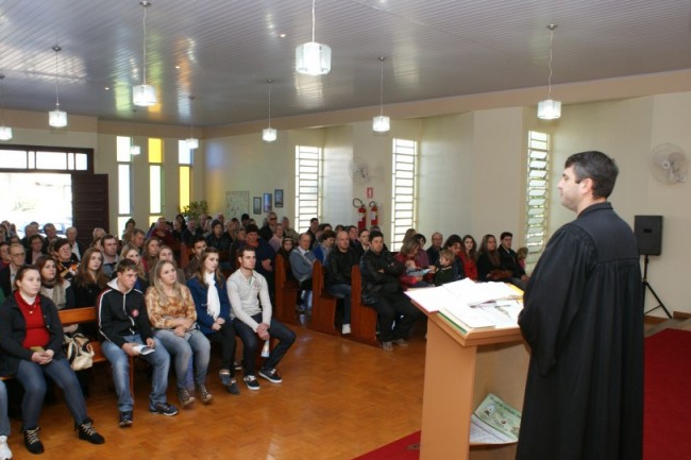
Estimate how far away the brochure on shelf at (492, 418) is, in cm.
298.7
